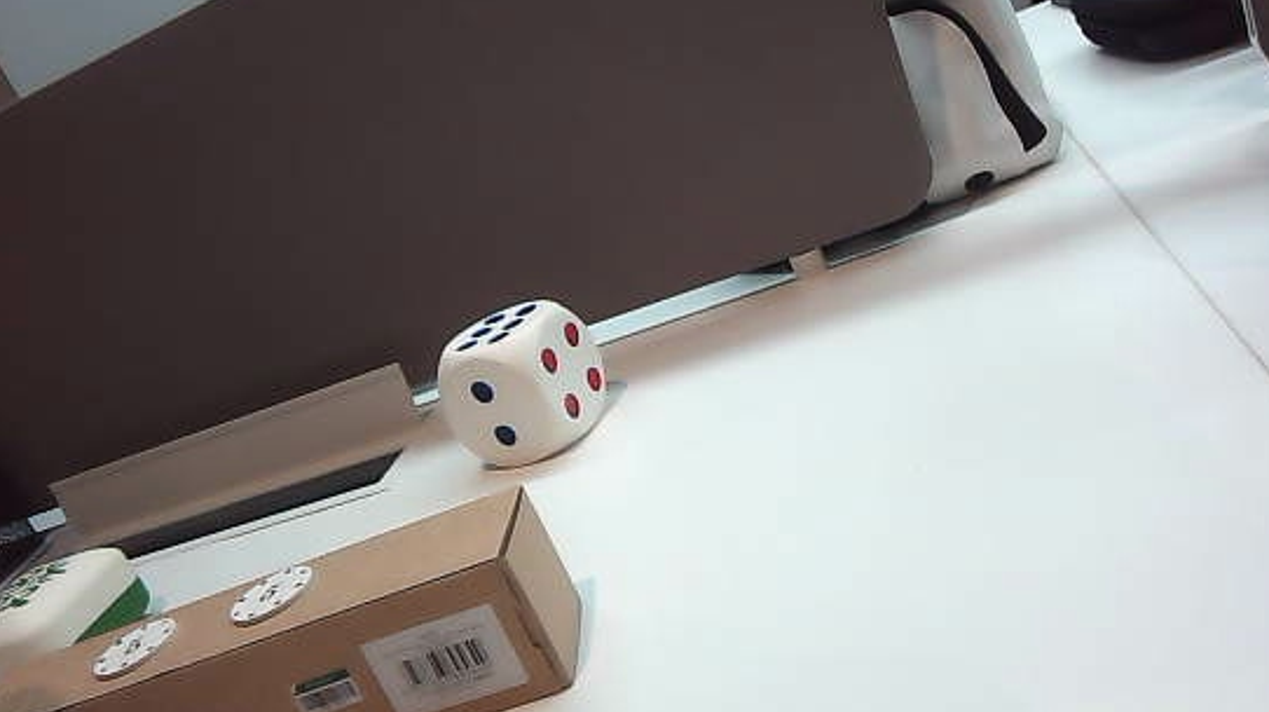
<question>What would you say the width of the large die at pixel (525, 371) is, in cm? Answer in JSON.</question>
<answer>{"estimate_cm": 10.7}</answer>
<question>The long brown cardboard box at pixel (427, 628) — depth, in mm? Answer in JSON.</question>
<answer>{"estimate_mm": 433}</answer>
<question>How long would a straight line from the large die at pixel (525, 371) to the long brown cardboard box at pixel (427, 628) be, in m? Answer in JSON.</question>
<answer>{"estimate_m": 0.236}</answer>
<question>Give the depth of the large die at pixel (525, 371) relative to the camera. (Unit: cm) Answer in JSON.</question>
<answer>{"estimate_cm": 64.2}</answer>
